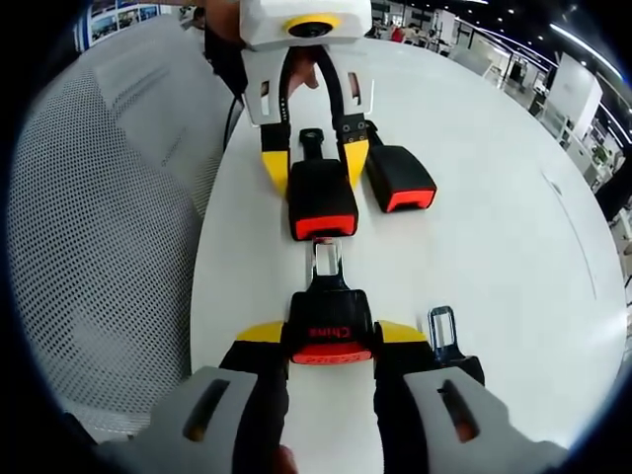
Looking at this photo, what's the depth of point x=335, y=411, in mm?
Close to 100 millimeters.
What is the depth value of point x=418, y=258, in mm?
That's 157 millimeters.
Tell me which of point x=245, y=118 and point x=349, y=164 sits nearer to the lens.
Going with point x=349, y=164.
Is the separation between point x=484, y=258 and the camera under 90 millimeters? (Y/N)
N
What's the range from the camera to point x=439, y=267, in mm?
153 millimeters.
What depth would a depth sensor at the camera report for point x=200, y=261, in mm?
154 millimeters.
